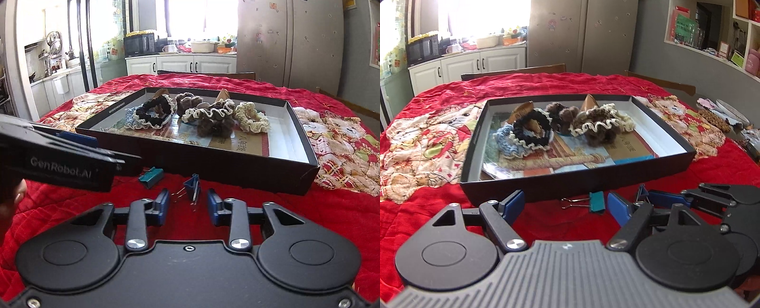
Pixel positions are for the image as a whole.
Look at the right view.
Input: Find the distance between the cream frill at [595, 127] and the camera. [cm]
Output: 24.1
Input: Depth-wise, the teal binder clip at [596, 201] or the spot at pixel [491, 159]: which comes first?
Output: teal binder clip at [596, 201]
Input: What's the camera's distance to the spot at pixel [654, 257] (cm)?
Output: 4.8
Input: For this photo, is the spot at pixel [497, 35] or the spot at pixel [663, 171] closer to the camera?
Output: spot at pixel [663, 171]
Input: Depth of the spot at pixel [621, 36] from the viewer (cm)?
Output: 125.5
